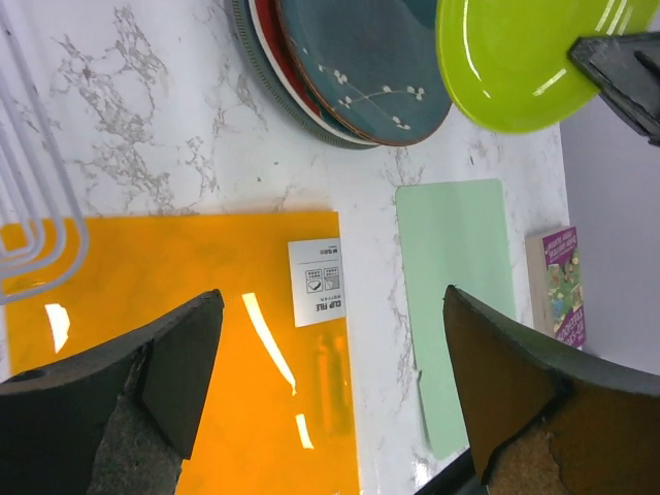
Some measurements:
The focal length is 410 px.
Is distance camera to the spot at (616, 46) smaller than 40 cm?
yep
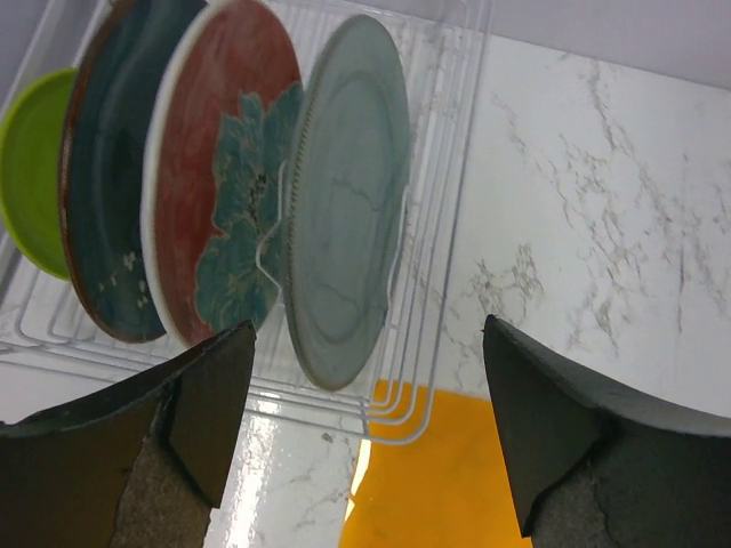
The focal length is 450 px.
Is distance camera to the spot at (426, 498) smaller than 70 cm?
yep
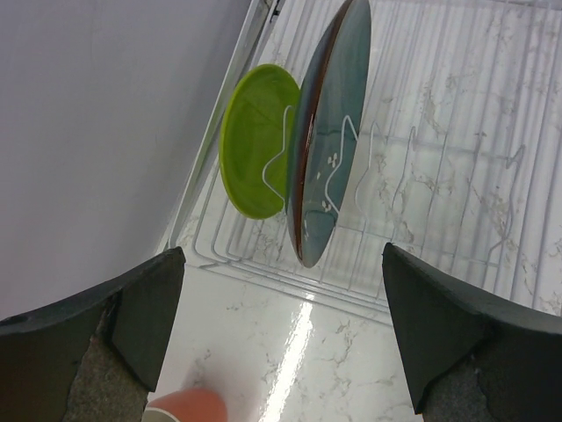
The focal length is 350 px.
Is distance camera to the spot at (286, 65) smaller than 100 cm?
yep
